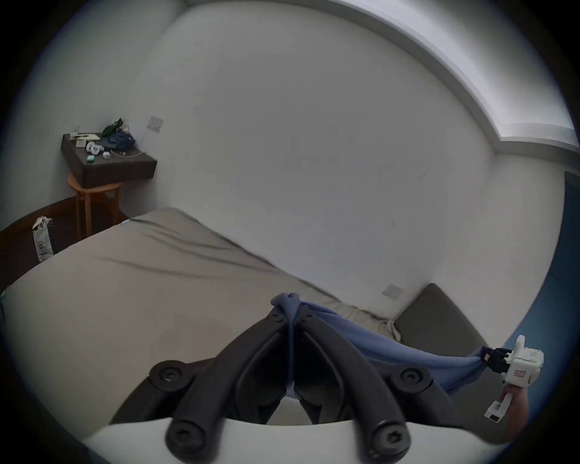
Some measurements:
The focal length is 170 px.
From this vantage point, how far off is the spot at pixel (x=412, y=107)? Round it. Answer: 27 inches.
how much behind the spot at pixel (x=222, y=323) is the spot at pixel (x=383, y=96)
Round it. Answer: 6 inches.
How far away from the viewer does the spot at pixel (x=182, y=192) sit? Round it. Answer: 40 inches.
